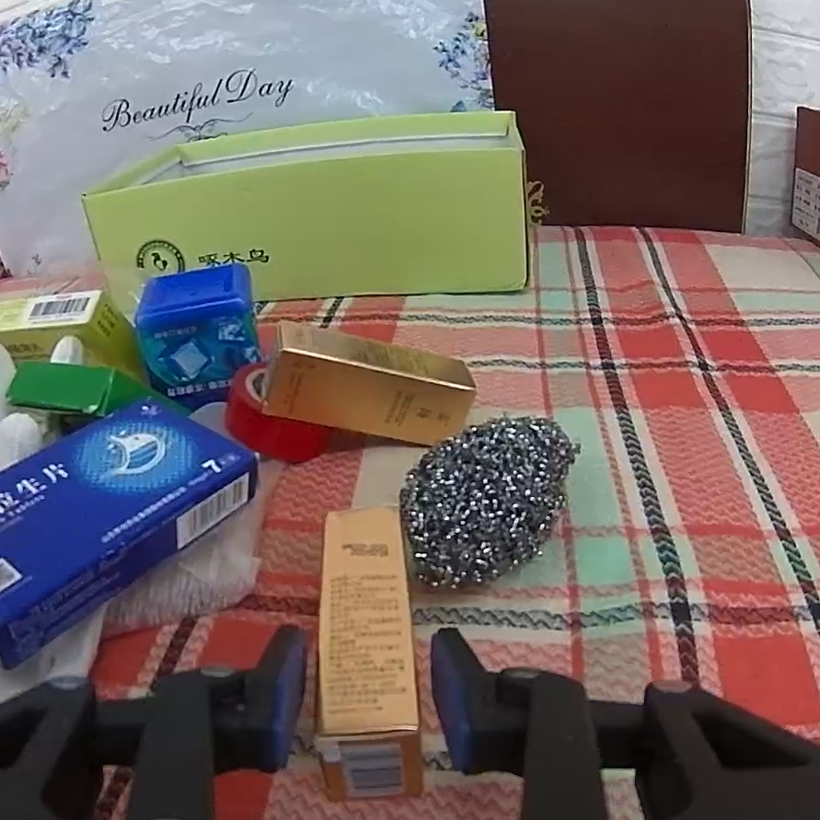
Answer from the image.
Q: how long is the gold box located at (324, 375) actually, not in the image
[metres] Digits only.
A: 0.081
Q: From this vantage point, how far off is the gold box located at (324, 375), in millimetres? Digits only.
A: 253
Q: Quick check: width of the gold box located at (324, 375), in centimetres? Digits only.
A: 3.6
